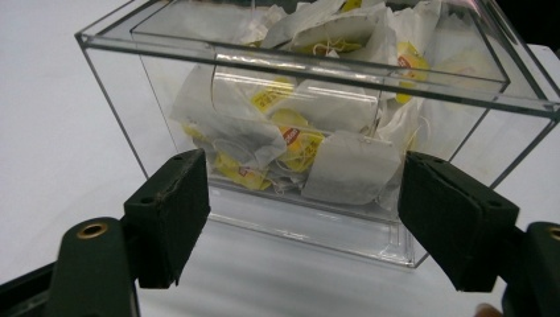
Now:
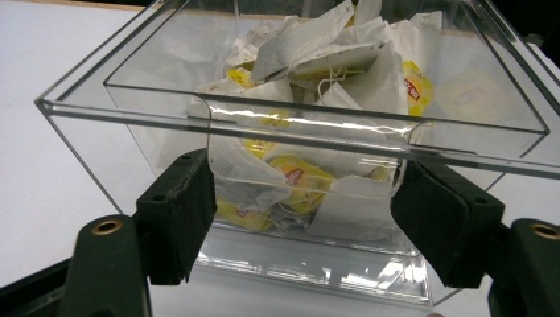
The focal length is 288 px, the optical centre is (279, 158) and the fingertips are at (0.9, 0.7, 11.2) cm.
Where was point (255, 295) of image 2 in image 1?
[256, 248]
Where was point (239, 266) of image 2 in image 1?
[243, 222]
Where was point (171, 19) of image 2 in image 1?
[189, 1]
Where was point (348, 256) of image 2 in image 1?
[339, 221]
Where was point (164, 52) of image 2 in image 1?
[184, 27]
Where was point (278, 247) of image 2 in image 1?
[276, 209]
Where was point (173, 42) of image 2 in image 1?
[193, 20]
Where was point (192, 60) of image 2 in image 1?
[209, 36]
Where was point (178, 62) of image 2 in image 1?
[197, 36]
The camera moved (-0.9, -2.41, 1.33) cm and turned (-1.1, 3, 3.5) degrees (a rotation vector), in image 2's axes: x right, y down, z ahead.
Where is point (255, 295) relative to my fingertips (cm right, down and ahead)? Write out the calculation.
Match in image 1: (256, 248)
Lens distortion: small
Corrected for the turn = (256, 248) rotated by (1.1, -3, -3.5) degrees = (246, 244)
Parallax in y = 244 − 295 = -51 px
Pixels from centre = 244 − 158 = 86 px
Depth = (focal length × move down − pixels from centre × move ahead) ÷ parallax = (288 × (-2.41) − 86 × 1.33) ÷ (-51) = (-694.08 − 114.38) ÷ (-51) = -808.46 ÷ (-51) = 15.9 cm
Right of the camera = (x − centre x) × depth ÷ focal length = (255 − 279) × 15.9 ÷ 288 = -1.3 cm
Down from the camera = (y − centre y) × depth ÷ focal length = (295 − 158) × 15.9 ÷ 288 = 7.6 cm
Offset = (right, down, depth) − fingertips = (-1.3, 7.6, 15.9) − (0.9, 0.7, 11.2) = (-2.2, 6.9, 4.7) cm
Would the fingertips close on that exact spot? no
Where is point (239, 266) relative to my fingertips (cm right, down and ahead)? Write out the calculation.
Match in image 1: (243, 222)
Lens distortion: small
Corrected for the turn = (243, 222) rotated by (1.1, -3, -3.5) degrees = (232, 219)
Parallax in y = 219 − 266 = -47 px
Pixels from centre = 219 − 158 = 61 px
Depth = (focal length × move down − pixels from centre × move ahead) ÷ parallax = (288 × (-2.41) − 61 × 1.33) ÷ (-47) = (-694.08 − 81.13) ÷ (-47) = -775.21 ÷ (-47) = 16.5 cm
Right of the camera = (x − centre x) × depth ÷ focal length = (239 − 279) × 16.5 ÷ 288 = -2.3 cm
Down from the camera = (y − centre y) × depth ÷ focal length = (266 − 158) × 16.5 ÷ 288 = 6.2 cm
Offset = (right, down, depth) − fingertips = (-2.3, 6.2, 16.5) − (0.9, 0.7, 11.2) = (-3.2, 5.5, 5.3) cm
Would the fingertips close on that exact spot? no
